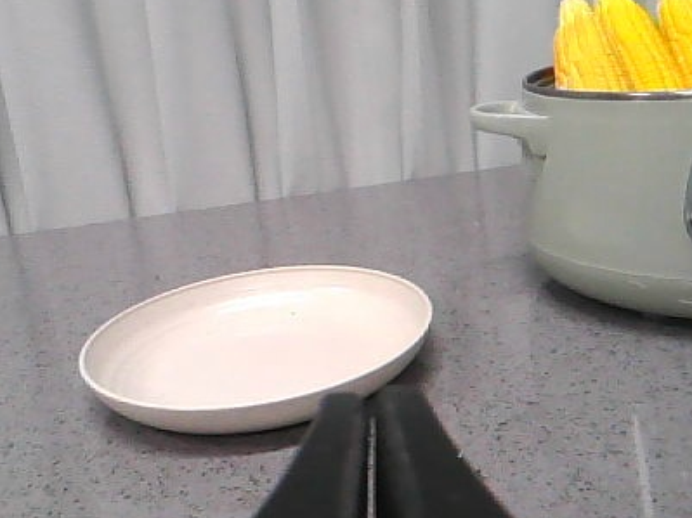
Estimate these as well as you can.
Robot, how far forward along the tool axis is the beige plate from your fingertips? Tell me briefly.
14.2 inches along the approach axis.
Looking at the image, does the beige plate sit to the right of the end effector? True or false?
False.
